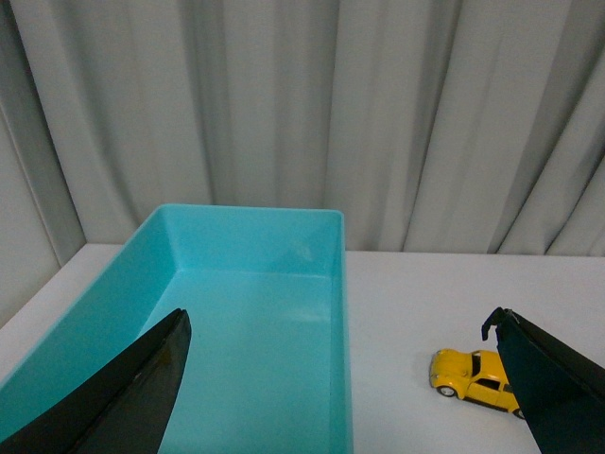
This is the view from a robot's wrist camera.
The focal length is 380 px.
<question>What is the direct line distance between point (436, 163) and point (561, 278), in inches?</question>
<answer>10.1 inches</answer>
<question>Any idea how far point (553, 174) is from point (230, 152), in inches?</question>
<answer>17.0 inches</answer>
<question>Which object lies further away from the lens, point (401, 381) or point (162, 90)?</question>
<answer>point (162, 90)</answer>
